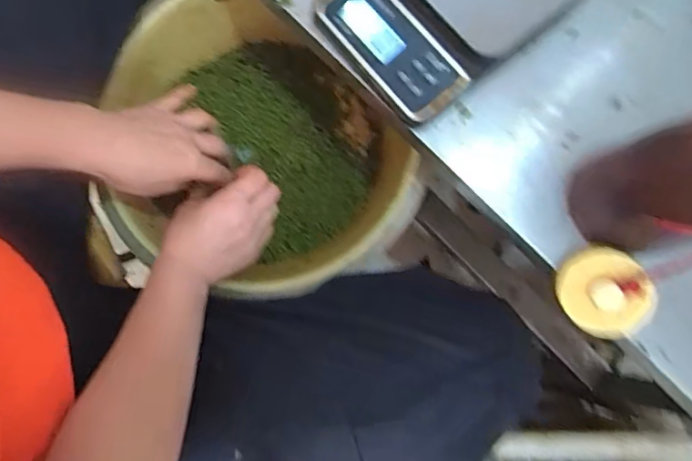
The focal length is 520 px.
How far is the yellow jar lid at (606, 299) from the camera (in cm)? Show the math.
Edge pixels: (555, 293), (657, 293)
Physical span ≈ 8.0 cm
Span in pixels = 657 − 555 = 102 px
Distance = focal length × physical span ÷ span in pixels = 520 × 8.0 ÷ 102 = 40.8 cm
